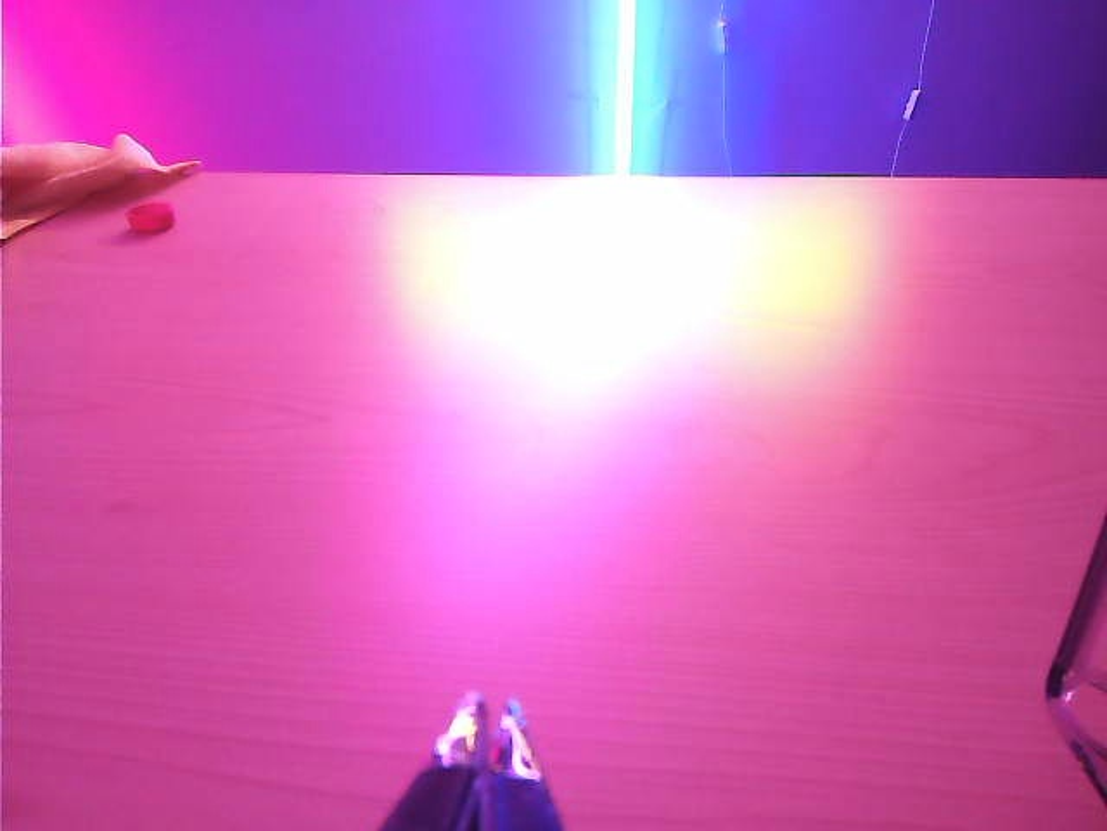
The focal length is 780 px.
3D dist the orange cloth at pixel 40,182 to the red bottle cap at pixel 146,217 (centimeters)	10.4
